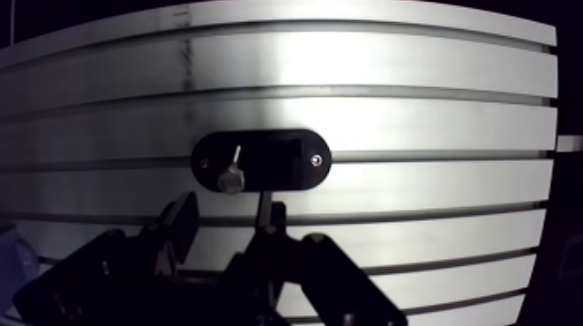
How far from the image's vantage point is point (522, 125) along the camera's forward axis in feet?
0.813

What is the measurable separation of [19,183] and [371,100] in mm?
341

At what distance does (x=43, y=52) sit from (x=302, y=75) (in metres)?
0.235

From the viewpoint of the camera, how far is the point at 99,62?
9.37 inches

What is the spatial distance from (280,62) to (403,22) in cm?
10.0

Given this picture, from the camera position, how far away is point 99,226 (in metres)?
0.267

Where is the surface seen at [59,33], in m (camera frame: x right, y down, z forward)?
(-0.205, -0.117, 0.231)

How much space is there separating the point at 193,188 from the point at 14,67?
0.228 metres

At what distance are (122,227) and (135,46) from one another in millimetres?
156

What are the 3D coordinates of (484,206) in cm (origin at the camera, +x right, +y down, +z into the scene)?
(17.5, 3.8, 26.9)

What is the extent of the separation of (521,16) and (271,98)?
23.7 cm

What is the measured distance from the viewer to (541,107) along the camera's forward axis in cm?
24.4

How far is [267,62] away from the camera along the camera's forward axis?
9.43 inches

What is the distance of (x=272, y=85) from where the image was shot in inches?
9.56

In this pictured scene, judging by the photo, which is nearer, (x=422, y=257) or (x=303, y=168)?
(x=303, y=168)

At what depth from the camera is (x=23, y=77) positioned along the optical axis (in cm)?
23.8

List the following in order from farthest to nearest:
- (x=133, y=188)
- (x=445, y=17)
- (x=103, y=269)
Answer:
(x=133, y=188) > (x=445, y=17) > (x=103, y=269)

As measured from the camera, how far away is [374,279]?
0.277m

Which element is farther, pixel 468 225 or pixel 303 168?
pixel 468 225

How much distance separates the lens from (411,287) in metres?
0.278

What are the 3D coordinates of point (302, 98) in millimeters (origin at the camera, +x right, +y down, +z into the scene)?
(8, -48, 246)

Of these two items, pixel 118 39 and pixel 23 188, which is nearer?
pixel 118 39

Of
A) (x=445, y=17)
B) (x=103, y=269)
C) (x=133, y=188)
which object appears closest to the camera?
(x=103, y=269)
